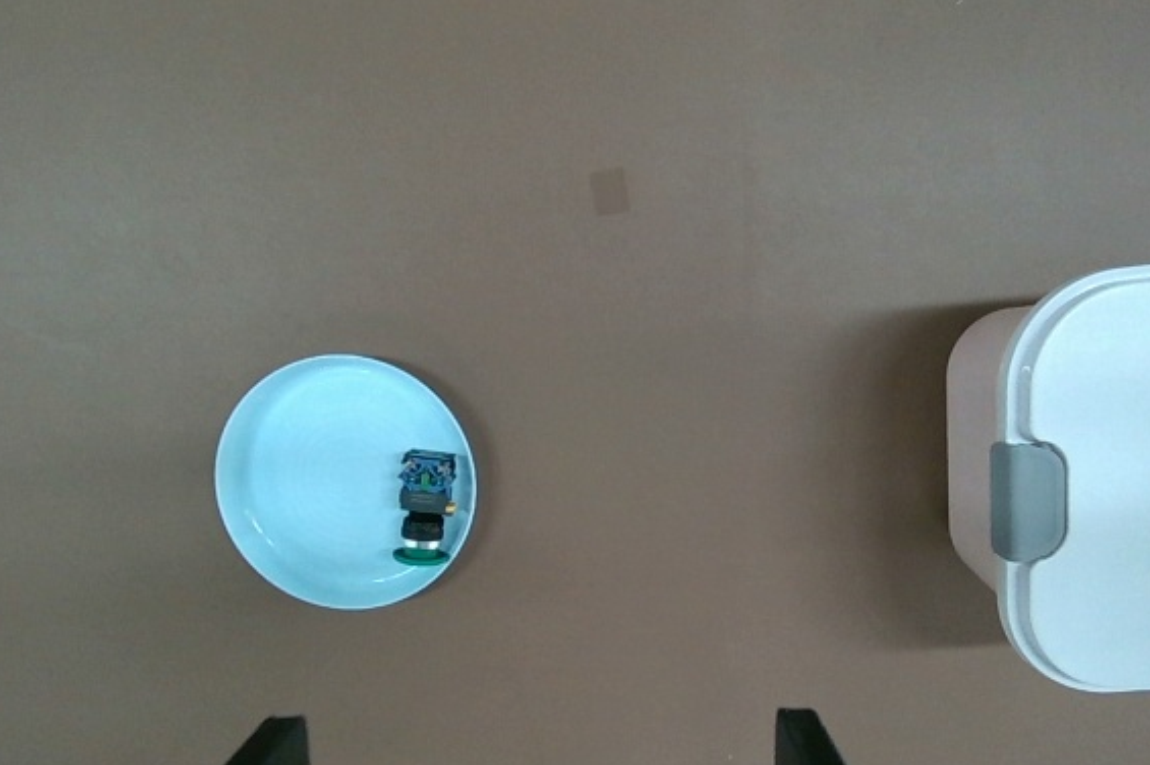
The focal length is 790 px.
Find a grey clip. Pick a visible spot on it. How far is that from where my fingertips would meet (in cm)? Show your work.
Where the fingertips would meet: pixel (547, 726), depth ~ 16.4 cm
Grey clip: pixel (1028, 509), depth ~ 40.7 cm
Ahead = object depth - fingertip depth = 40.7 - 16.4 = 24.3 cm
Right of the fingertips ~ 23.5 cm
Down from the fingertips ~ -2.0 cm
Total distance = sqrt(ahead**2 + right**2 + down**2) = sqrt(24.3**2 + 23.5**2 + (-2.0)**2) = 33.9 cm
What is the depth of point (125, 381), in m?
0.563
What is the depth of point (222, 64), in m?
0.529
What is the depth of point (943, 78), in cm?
52.9
